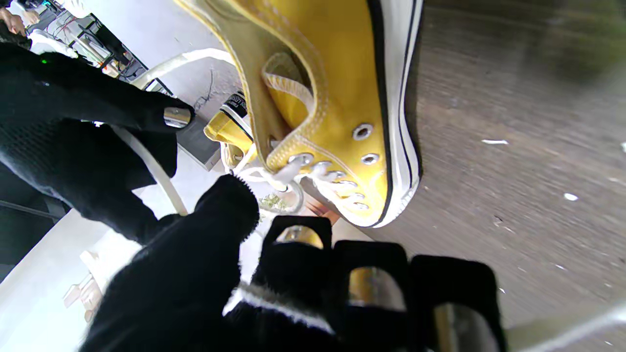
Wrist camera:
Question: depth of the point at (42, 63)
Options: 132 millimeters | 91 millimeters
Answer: 132 millimeters

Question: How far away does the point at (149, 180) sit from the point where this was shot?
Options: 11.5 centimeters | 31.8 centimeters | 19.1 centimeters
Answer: 19.1 centimeters

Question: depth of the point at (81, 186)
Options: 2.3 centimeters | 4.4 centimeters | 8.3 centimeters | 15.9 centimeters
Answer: 15.9 centimeters

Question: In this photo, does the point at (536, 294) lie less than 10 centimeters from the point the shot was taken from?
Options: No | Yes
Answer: No

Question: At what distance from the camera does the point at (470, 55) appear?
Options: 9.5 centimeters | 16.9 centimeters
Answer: 9.5 centimeters

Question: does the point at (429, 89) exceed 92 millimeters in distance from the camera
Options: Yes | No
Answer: Yes

